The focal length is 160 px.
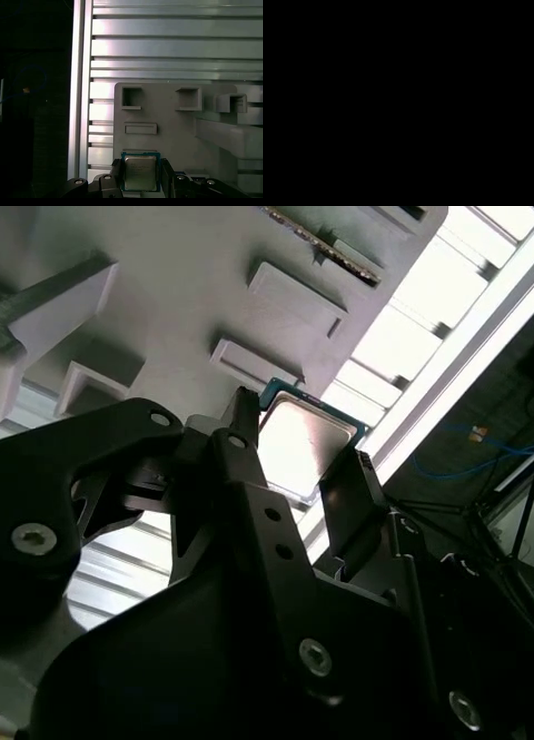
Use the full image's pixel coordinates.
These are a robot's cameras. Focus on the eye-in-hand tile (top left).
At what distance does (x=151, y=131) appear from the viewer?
278 millimetres

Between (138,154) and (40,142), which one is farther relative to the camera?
(40,142)

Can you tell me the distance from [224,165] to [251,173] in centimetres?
5.5

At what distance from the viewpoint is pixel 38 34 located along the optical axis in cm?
121.1

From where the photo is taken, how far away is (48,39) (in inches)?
47.42

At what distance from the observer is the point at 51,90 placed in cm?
118.7

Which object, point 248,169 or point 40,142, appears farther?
point 40,142

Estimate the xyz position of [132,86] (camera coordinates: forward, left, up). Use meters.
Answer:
(0.257, -0.001, 0.022)

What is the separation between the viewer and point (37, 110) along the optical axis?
1182 mm

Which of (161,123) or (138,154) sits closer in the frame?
(138,154)

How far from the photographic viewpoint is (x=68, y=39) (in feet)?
3.919

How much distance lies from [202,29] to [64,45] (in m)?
1.128

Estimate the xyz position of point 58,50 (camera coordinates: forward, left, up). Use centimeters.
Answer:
(119.7, 54.2, 37.0)

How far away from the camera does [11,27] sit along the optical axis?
122.4 centimetres

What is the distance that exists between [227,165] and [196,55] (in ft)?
0.666

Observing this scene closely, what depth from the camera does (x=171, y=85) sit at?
28.9cm

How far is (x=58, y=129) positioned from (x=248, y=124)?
3.815 ft
